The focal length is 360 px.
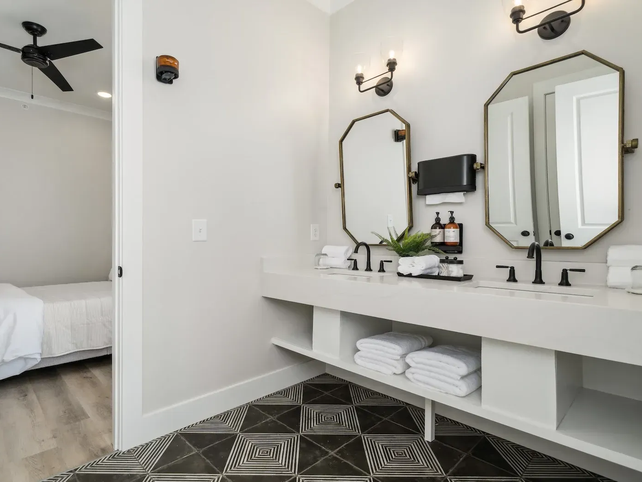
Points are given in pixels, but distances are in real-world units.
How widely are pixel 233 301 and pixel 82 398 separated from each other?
1223 mm

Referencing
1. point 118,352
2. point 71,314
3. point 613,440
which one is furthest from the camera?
point 71,314

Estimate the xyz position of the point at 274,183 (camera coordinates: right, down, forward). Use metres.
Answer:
(-0.30, -0.37, 2.37)

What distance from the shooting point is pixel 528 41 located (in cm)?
178

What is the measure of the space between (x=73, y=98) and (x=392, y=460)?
4919mm

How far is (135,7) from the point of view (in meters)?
1.70

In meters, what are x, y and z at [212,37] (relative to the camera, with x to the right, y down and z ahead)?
(-0.61, -1.13, 2.02)

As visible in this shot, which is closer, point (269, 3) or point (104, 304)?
point (269, 3)

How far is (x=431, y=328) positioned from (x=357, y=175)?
1091 mm

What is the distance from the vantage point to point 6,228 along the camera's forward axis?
396cm

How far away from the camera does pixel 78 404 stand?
222 cm

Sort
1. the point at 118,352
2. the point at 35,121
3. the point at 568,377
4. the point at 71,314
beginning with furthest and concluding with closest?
the point at 35,121, the point at 71,314, the point at 118,352, the point at 568,377

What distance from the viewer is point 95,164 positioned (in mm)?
4628

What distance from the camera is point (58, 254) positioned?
14.3 ft

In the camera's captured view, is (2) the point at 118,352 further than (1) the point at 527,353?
Yes

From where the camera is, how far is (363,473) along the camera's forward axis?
1524 millimetres

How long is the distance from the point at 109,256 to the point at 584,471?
17.0 ft

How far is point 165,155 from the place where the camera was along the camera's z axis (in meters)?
1.82

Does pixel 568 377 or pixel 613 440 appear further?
pixel 568 377

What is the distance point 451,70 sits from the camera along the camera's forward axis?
205cm

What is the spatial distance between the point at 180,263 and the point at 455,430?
1.67 meters

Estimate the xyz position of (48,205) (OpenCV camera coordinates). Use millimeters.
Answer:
(-3247, -422, 4261)

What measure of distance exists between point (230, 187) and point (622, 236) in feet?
6.22
